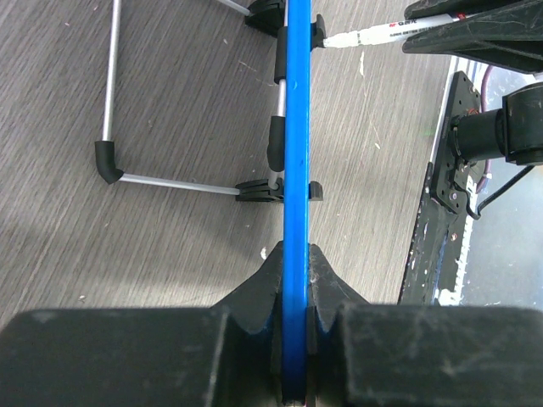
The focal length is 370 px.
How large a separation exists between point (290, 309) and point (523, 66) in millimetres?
204

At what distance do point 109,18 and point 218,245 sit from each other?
0.17 metres

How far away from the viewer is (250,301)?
0.280 ft

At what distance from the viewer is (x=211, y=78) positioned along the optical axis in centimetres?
28.3

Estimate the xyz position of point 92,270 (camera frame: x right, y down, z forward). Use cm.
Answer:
(-10.7, 4.1, 23.0)

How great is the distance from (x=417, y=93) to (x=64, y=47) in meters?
0.38

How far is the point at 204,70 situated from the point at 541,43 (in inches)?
8.47

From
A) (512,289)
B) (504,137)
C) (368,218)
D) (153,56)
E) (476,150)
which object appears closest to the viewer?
(153,56)

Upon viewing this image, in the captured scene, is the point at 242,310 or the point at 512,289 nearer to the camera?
the point at 242,310

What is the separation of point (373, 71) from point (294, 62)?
0.35 metres

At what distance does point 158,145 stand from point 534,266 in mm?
711

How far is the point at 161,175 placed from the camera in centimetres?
25.7

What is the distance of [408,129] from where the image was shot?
43.4cm

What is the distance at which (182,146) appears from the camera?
0.876ft

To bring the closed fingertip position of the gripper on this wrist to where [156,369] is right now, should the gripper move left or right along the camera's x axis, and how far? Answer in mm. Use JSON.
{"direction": "left", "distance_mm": 20}

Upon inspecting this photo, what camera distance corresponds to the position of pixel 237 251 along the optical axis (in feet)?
0.94

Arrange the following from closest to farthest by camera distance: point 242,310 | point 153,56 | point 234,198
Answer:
point 242,310 < point 153,56 < point 234,198

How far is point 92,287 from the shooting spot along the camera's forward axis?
22.9 cm

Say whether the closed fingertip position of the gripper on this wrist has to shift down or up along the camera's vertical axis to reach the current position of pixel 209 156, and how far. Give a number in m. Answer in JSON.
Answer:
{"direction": "up", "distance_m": 0.054}

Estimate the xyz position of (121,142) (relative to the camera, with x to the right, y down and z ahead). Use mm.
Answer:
(-95, -39, 243)

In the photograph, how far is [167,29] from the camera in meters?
0.27

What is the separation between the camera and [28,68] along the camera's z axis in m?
0.22

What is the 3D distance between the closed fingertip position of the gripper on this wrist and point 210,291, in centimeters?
14.3

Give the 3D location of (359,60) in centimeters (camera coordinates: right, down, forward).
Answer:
(9.4, -15.3, 38.6)

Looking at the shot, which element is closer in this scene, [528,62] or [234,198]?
[528,62]

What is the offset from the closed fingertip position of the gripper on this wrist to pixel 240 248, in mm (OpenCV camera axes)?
(-34, 16, 140)
